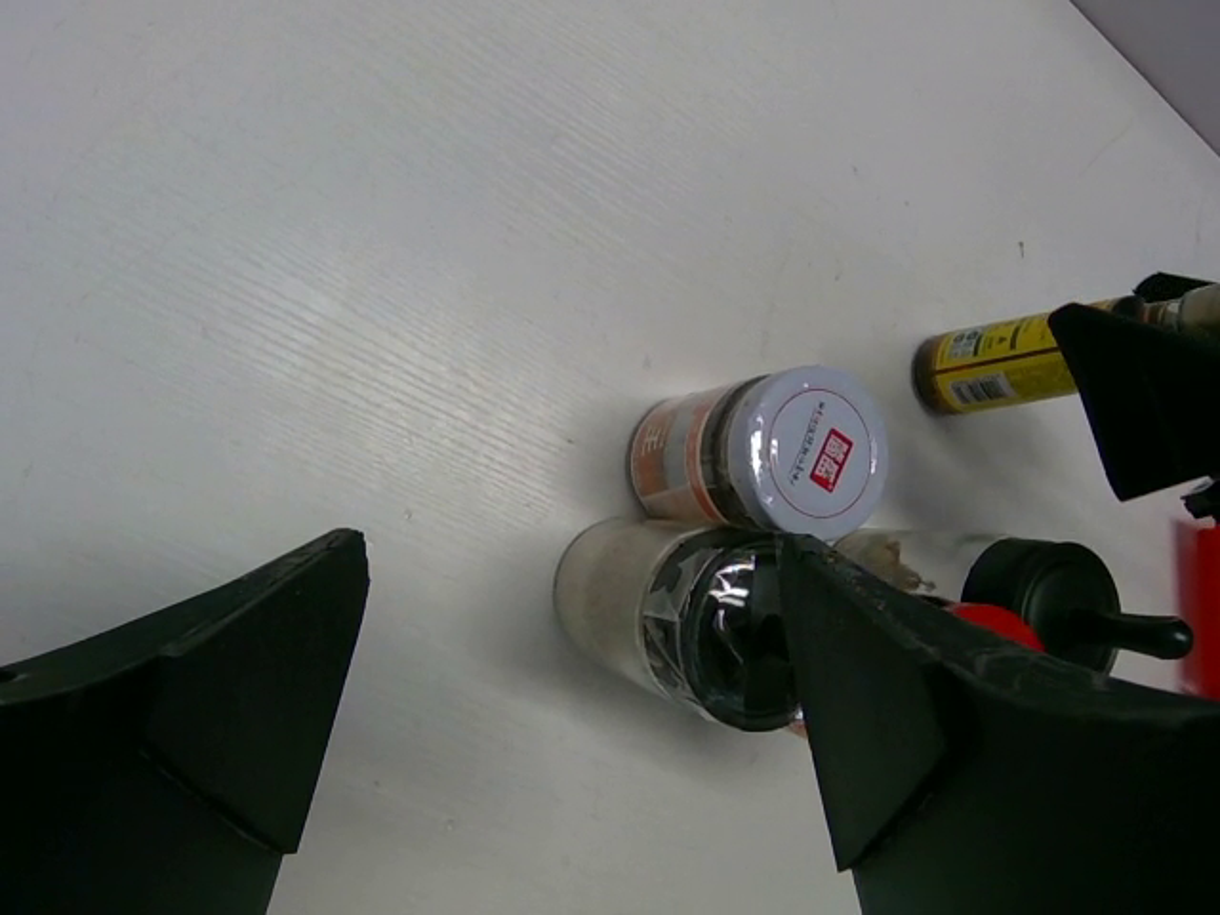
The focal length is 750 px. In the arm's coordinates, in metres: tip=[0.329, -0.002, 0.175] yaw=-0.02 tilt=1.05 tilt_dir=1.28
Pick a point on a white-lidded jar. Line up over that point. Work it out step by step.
White-lidded jar: at (786, 448)
Spot straight below the gripper: (413, 546)
Gap right in the image ≈ 0.103 m
Gap up in the image ≈ 0.033 m
Image right, in the arm's axes = (cos(yaw), sin(yaw)) = (cos(-0.02), sin(-0.02)) = (1.000, -0.020)
Image up, in the arm's axes = (-sin(yaw), cos(yaw)) = (0.020, 1.000)
Move = gap right × image right + gap up × image up = 0.103 × (1.000, -0.020) + 0.033 × (0.020, 1.000) = (0.104, 0.031) m
Target = tip + move = (0.329, -0.002) + (0.104, 0.031) = (0.433, 0.029) m
Length of the move = √(0.104² + 0.031²) = 0.109 m
Lined up before moving (within 0.02 m)? 0.109 ≥ 0.02, so no
